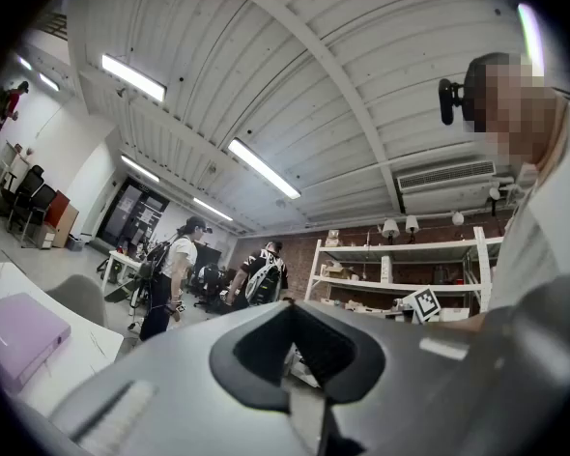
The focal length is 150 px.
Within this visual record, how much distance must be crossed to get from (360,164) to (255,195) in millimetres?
2287

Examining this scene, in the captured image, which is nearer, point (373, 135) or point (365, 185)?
point (373, 135)

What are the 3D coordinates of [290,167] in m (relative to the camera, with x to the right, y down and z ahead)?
(0.083, -0.971, 2.235)

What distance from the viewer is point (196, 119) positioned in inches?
66.09

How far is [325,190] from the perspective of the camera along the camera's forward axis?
2.491 metres

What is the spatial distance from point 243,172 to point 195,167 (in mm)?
1312

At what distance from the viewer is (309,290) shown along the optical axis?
1.963 metres

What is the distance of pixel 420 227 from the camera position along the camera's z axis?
68.23 inches

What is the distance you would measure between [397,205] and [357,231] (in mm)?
853

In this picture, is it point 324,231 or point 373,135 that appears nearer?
point 373,135

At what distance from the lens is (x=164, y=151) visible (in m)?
2.471

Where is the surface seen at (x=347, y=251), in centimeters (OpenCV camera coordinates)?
(85.7, 32.6, 189.3)

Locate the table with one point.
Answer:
(86,357)

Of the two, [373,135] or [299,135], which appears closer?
[373,135]

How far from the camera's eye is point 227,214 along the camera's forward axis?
4.194 metres

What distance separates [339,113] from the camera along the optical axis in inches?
49.91

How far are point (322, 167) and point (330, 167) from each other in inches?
5.12

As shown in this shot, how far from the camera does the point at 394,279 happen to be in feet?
5.604

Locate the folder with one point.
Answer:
(13, 338)
